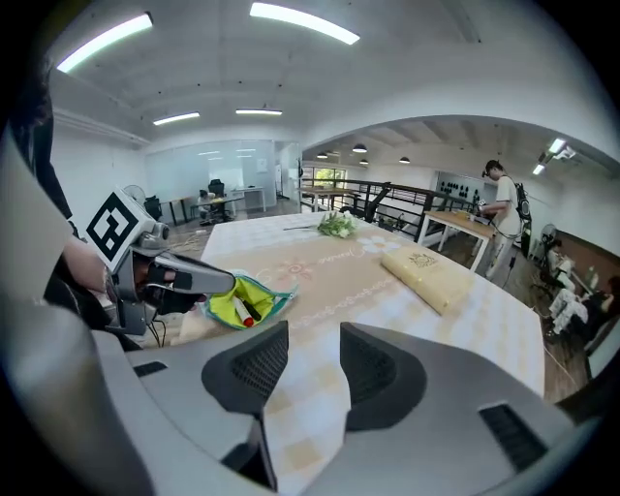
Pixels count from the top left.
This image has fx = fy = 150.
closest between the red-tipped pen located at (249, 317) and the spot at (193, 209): the red-tipped pen located at (249, 317)
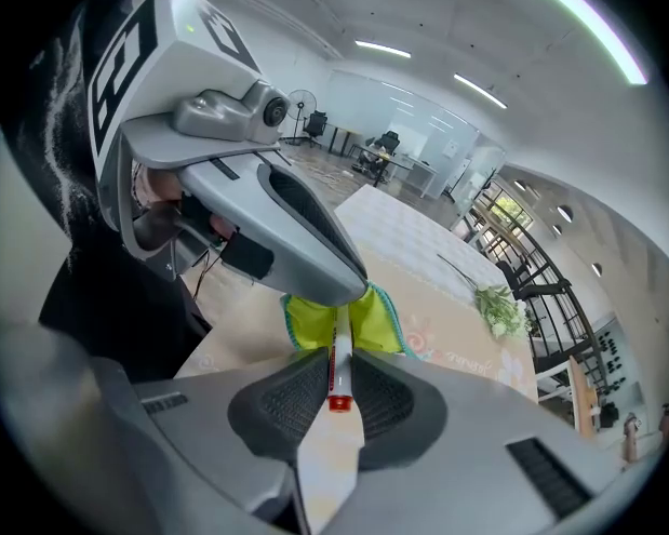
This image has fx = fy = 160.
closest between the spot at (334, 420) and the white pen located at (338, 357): the white pen located at (338, 357)
